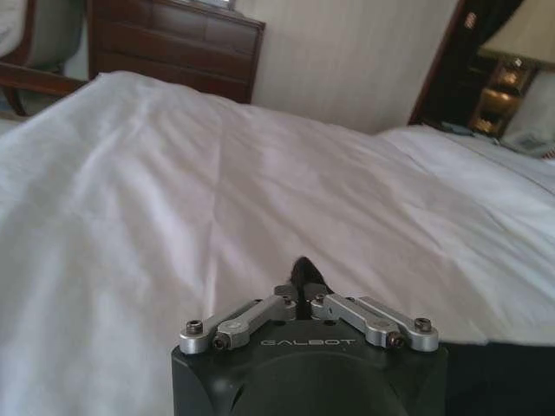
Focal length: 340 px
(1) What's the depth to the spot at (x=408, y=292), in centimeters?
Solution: 43.1 centimeters
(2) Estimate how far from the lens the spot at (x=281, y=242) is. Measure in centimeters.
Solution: 45.7 centimeters
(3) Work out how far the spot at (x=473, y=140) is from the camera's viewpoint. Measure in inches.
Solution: 49.7 inches
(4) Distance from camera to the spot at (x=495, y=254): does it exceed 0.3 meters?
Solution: yep
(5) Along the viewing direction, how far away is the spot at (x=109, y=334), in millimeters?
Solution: 279 millimeters
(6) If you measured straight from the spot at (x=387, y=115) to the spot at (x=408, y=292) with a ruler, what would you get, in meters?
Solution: 3.083 meters
